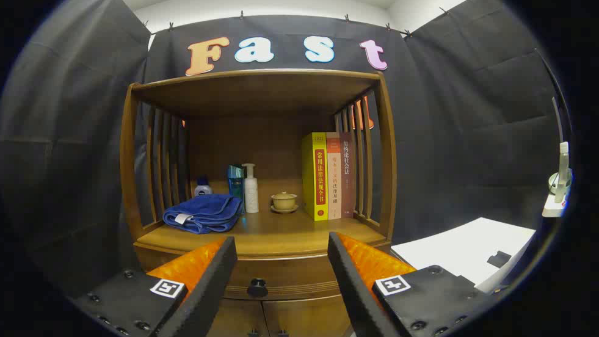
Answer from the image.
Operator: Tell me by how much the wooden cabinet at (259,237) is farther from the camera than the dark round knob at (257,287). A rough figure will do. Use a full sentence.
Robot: The depth of the wooden cabinet at (259,237) exceeds that of the dark round knob at (257,287) by 5 inches.
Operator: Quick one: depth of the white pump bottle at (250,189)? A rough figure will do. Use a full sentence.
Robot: Measured from the camera, the white pump bottle at (250,189) is 25 inches away.
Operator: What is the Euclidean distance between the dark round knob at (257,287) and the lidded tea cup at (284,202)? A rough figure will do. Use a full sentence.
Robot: The actual distance between the dark round knob at (257,287) and the lidded tea cup at (284,202) is close to 13 inches.
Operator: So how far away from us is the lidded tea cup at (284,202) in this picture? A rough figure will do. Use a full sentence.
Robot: The z-distance from the camera to the lidded tea cup at (284,202) is 25 inches.
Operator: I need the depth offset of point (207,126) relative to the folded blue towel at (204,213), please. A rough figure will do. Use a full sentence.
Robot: The depth of point (207,126) exceeds that of the folded blue towel at (204,213) by 9 inches.
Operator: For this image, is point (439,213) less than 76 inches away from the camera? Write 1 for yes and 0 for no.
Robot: 1
